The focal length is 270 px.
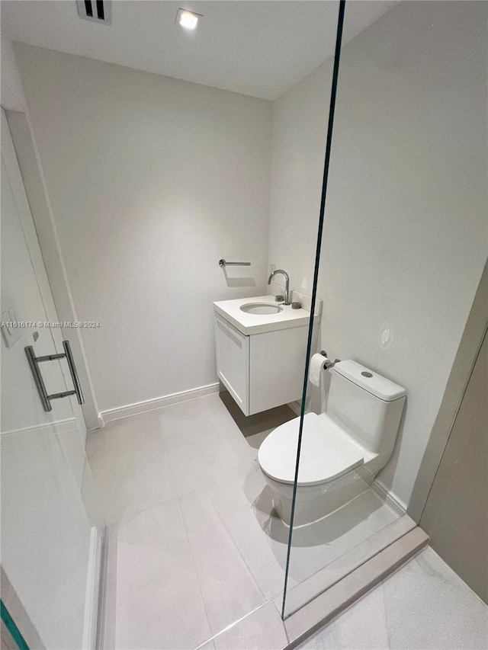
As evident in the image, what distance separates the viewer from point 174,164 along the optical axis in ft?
5.58

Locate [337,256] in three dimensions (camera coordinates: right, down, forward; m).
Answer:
(0.51, -0.38, 1.45)

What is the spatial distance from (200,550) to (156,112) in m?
2.36

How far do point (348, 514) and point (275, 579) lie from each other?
460mm

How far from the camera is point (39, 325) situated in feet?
3.36

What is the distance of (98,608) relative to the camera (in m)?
1.01

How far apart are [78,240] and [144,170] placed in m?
0.59

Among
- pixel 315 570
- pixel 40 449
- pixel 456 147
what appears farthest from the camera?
pixel 315 570

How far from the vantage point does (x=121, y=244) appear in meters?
1.71

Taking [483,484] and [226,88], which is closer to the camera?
[483,484]

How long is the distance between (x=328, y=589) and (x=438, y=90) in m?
1.96

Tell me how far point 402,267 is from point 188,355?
1.60 m

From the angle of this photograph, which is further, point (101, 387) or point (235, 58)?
point (101, 387)

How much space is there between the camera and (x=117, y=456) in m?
1.75

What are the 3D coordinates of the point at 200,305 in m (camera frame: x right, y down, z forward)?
(-0.34, -0.15, 2.07)

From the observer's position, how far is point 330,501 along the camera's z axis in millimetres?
1258

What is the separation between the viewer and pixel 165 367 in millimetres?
2111

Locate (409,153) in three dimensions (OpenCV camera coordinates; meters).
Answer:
(0.67, -0.69, 1.08)

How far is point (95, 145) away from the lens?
1.51 metres

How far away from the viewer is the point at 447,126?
37.5 inches

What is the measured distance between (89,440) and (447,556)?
2137 millimetres

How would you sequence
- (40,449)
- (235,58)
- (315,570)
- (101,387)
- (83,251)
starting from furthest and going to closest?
(101,387), (83,251), (235,58), (315,570), (40,449)

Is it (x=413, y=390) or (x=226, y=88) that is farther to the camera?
(x=226, y=88)
